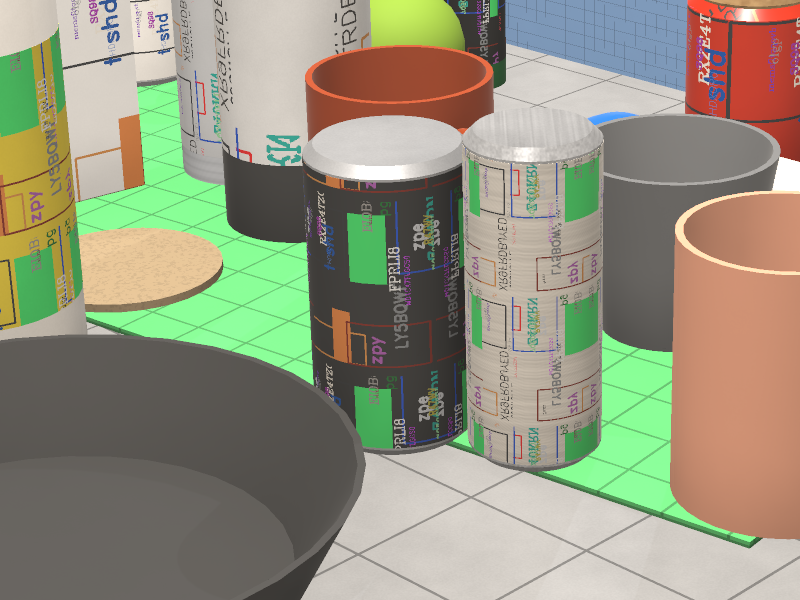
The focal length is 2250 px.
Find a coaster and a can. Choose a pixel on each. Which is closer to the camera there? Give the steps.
Coaster: at (145, 268), depth ≈ 106.4 cm
Can: at (388, 278), depth ≈ 85.7 cm
Comparison: 85.7 < 106.4
Answer: can
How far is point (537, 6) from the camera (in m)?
1.63
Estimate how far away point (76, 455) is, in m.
0.90
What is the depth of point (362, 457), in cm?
80.0
